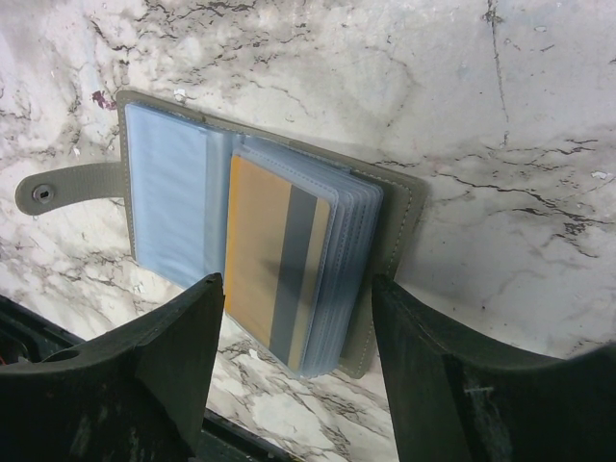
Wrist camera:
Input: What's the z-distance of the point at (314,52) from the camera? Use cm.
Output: 14.0
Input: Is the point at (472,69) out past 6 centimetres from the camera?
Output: yep
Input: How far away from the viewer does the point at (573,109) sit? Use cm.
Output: 11.0
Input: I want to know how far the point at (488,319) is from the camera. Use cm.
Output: 14.6
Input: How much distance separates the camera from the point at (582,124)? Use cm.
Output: 11.0
